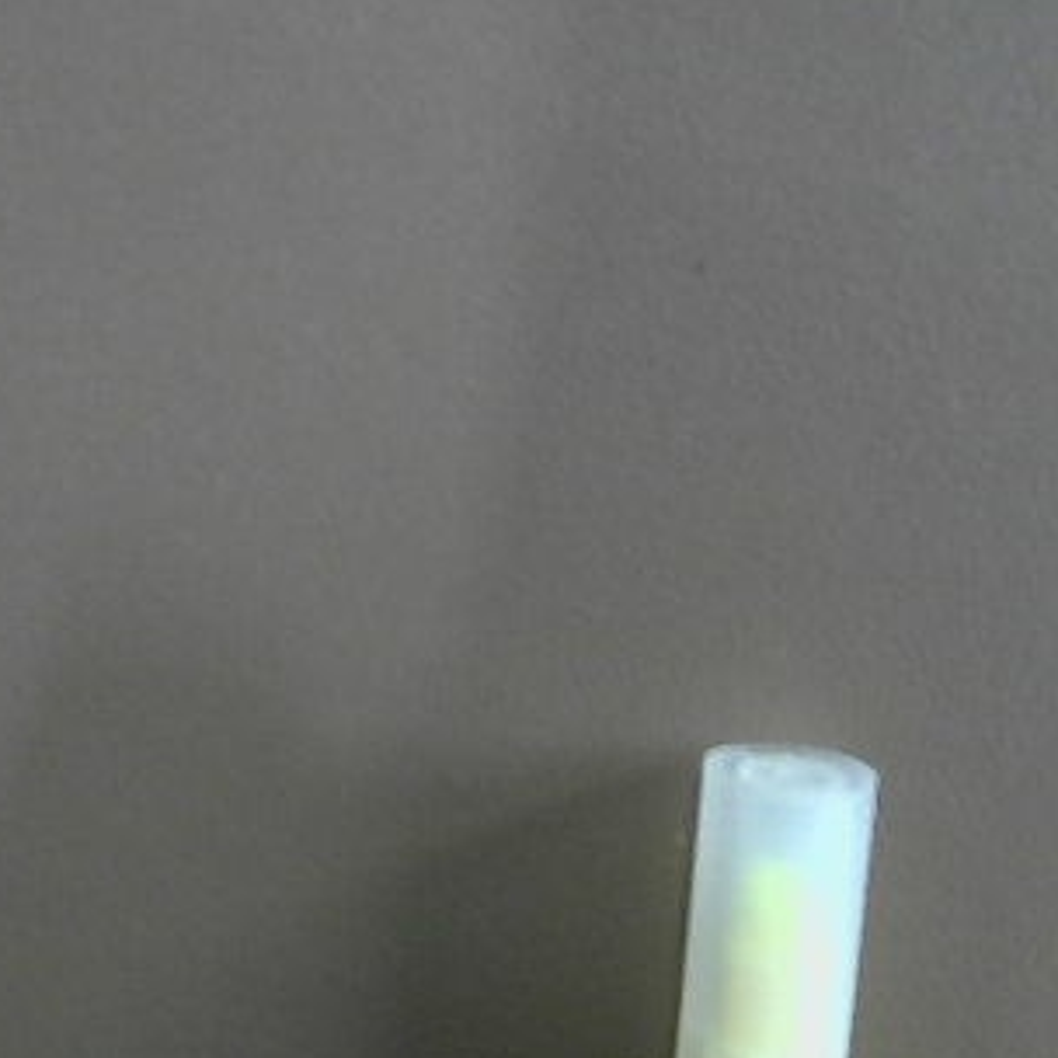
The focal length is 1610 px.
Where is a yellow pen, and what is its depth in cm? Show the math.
Pixel: (784, 826)
Edge pixels: (681, 1017), (848, 1034)
Apparent size = √((848 - 681)² + (1034 - 1017)²) = 168 px
Actual size ≈ 1.5 cm
Distance = focal length · actual size / apparent size = 1610 · 1.5 / 168 = 14.4 cm
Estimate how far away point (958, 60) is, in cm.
14.4
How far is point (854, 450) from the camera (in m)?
0.15
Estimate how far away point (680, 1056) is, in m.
0.14
